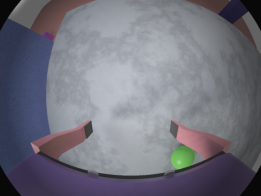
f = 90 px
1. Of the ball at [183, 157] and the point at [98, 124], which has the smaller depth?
the ball at [183, 157]
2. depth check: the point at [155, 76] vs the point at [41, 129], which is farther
the point at [41, 129]
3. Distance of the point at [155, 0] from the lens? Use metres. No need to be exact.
approximately 0.12 m
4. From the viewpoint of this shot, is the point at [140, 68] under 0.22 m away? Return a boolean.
true
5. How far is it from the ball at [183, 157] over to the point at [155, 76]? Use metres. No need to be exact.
approximately 0.13 m
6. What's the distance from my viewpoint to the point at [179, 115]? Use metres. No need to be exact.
approximately 0.13 m
